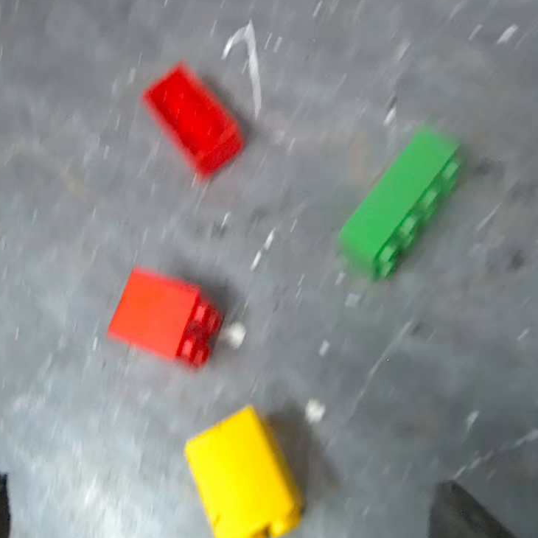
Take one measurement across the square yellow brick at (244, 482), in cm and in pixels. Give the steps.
Real size ≈ 3.6 cm
Edges: (202, 501), (285, 464)
Apparent size = √((285 - 202)² + (501 - 464)²) = 91 px
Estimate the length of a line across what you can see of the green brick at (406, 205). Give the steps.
Real size ≈ 3.0 cm
Edges: (376, 184), (428, 222)
Apparent size = √((428 - 376)² + (222 - 184)²) = 64 px
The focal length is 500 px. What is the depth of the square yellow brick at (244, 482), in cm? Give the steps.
Distance from the camera = focal length × real size / apparent size = 500 × 3.6 / 91 = 19.8 cm
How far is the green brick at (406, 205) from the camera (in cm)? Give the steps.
Distance from the camera = focal length × real size / apparent size = 500 × 3.0 / 64 = 23.4 cm
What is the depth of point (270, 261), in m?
0.264
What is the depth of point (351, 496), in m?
0.210
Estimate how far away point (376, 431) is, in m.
0.218
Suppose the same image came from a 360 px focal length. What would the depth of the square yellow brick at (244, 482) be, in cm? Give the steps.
Distance from the camera = focal length × real size / apparent size = 360 × 3.6 / 91 = 14.2 cm
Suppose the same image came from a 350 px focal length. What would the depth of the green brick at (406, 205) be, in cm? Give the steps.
Distance from the camera = focal length × real size / apparent size = 350 × 3.0 / 64 = 16.4 cm
